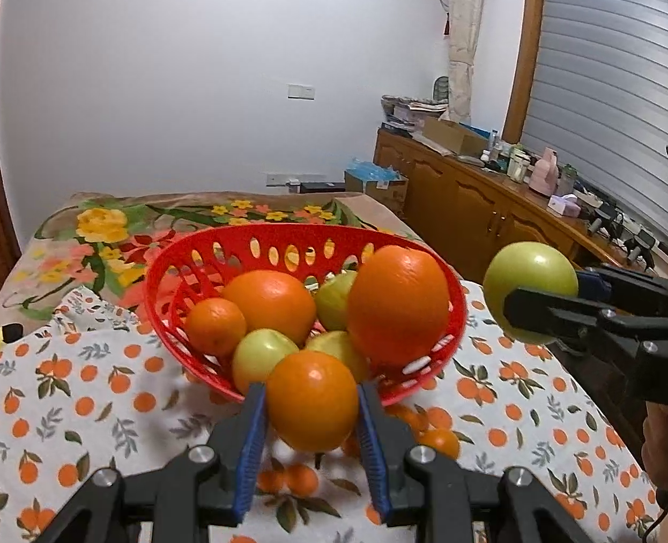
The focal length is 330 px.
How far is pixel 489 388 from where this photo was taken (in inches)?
11.95

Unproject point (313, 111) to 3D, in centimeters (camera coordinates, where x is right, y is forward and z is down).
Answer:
(-12.0, 197.6, -105.1)

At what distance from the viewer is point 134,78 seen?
138.9 cm

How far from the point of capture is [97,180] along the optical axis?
1.604 m

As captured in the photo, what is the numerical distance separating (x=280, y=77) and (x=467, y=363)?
6.527ft

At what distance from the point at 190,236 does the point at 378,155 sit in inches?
85.60

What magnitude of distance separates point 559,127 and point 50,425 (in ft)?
7.155

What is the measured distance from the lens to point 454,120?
1.892 metres

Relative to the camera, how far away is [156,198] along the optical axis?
3.814 feet

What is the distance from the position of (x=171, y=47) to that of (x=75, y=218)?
3.940 ft

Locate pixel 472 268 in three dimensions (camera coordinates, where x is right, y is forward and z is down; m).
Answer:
(0.712, 1.590, -0.026)

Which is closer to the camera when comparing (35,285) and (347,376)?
(347,376)

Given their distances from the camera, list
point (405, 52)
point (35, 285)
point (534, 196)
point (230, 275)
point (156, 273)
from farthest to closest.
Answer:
1. point (405, 52)
2. point (534, 196)
3. point (35, 285)
4. point (230, 275)
5. point (156, 273)

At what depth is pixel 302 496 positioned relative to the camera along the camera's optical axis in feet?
0.633

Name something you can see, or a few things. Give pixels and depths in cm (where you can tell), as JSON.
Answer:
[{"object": "floral blanket", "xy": [103, 230], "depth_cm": 92.5}, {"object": "big orange", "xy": [398, 305], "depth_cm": 21.0}, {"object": "orange-print cloth", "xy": [76, 396], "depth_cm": 21.5}, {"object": "red basket", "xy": [210, 267]}, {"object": "apple", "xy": [532, 283], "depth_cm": 13.2}, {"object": "wooden sideboard", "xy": [478, 208], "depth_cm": 151.0}]

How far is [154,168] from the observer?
1.752m

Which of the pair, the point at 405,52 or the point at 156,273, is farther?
the point at 405,52

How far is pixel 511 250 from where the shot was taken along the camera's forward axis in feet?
0.484
